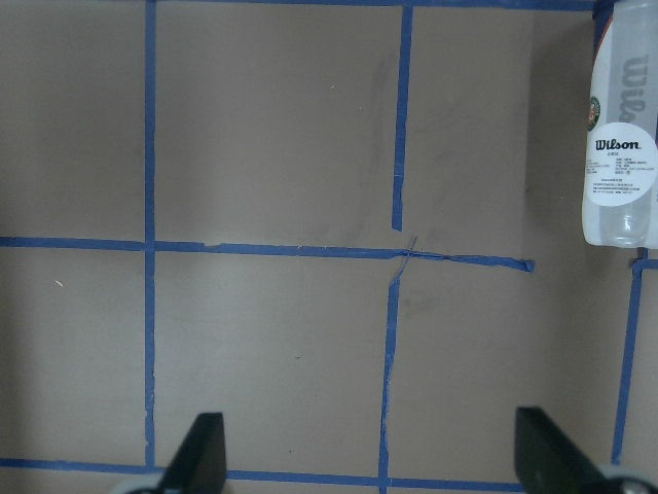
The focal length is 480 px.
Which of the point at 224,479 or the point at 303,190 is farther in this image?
the point at 303,190

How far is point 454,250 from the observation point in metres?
0.470

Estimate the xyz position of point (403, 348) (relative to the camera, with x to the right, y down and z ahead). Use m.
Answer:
(0.074, 0.101, 0.482)

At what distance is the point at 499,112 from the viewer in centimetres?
45.4

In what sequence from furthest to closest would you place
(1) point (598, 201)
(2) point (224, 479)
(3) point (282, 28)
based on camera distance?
(3) point (282, 28)
(1) point (598, 201)
(2) point (224, 479)

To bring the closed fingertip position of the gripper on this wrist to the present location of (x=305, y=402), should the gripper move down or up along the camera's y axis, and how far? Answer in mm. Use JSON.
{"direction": "down", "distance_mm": 101}

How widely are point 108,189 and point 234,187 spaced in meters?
0.125

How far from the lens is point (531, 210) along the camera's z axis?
46.4 centimetres

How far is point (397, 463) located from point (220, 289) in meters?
0.257

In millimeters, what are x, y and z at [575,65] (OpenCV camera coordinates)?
(231, -173, 449)

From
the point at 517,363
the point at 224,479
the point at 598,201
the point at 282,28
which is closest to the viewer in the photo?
the point at 224,479

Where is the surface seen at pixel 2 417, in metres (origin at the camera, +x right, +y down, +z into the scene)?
(-0.346, 0.178, 0.501)

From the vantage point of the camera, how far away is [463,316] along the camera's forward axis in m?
0.477

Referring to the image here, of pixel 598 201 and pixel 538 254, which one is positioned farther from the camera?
pixel 538 254

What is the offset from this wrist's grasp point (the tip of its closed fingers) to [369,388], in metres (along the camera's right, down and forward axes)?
(0.028, 0.085, 0.328)

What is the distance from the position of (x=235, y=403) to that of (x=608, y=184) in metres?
0.407

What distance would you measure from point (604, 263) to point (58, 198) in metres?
0.543

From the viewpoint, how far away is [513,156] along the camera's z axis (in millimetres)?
459

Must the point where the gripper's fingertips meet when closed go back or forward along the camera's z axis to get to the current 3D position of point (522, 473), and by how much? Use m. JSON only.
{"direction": "back", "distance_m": 0.021}

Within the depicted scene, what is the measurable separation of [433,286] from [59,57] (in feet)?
1.393

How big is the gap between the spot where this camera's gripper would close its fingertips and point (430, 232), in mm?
328

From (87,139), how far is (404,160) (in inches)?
12.14

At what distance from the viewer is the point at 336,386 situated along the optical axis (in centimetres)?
48.8

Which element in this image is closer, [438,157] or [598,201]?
[598,201]

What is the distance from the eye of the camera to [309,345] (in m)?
0.484

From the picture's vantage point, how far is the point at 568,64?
17.66 inches

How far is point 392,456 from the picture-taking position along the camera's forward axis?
19.53 inches
